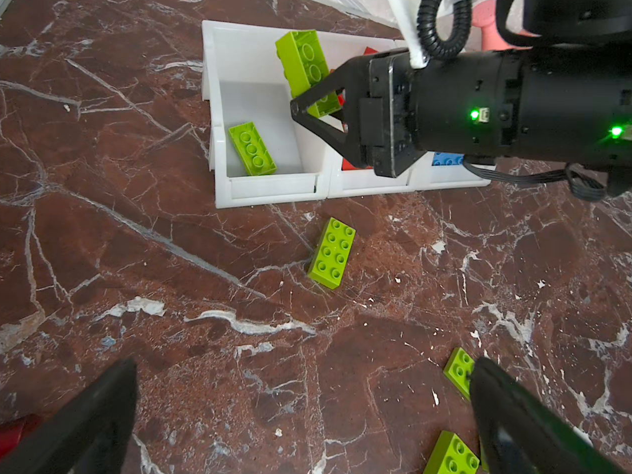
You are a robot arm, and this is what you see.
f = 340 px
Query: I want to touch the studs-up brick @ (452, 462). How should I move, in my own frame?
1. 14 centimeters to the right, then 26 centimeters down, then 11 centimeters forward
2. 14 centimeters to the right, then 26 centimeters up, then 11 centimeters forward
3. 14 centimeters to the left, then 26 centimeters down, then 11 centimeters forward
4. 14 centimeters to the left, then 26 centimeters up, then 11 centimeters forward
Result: 1.
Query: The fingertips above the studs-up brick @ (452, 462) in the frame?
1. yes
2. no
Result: 1.
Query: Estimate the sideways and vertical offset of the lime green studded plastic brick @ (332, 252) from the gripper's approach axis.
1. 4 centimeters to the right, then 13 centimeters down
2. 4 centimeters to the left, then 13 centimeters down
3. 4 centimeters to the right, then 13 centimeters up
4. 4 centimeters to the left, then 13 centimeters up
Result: 1.
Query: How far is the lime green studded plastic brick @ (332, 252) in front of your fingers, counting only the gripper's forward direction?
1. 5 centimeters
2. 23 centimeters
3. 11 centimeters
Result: 2.
